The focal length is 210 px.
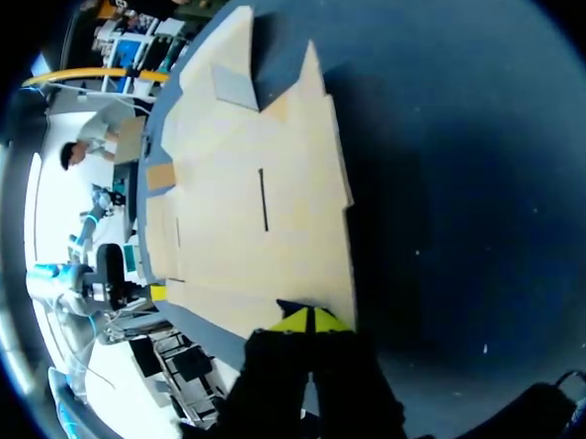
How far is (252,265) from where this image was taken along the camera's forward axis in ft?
0.496

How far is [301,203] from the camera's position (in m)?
0.119

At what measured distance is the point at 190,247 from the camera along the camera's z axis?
0.234 metres

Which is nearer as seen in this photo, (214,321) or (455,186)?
(455,186)

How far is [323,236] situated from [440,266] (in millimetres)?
61

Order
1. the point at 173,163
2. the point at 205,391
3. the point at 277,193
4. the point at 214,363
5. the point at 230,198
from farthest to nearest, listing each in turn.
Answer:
the point at 205,391 → the point at 214,363 → the point at 173,163 → the point at 230,198 → the point at 277,193

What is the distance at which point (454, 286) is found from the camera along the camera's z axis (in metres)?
0.066

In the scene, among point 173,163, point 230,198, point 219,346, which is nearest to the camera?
point 230,198

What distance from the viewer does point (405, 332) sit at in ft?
0.262

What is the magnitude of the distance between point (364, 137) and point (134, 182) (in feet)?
4.667

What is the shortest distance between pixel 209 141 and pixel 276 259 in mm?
148

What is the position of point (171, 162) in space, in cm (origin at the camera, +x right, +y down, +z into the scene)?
(-18.6, -8.9, 26.8)

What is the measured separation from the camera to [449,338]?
0.065 metres

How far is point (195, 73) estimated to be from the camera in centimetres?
25.0

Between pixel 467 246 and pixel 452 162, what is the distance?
0.037 m

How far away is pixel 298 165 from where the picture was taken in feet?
0.391

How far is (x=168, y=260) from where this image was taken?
11.06 inches

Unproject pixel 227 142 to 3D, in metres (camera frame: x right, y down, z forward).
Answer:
(-0.060, -0.070, 0.172)

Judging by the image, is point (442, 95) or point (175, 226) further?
point (175, 226)

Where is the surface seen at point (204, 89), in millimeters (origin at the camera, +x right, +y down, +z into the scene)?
(-121, -175, 218)

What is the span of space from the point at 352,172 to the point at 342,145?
1.6 centimetres

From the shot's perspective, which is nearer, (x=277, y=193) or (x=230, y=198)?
(x=277, y=193)

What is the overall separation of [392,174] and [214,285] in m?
0.189
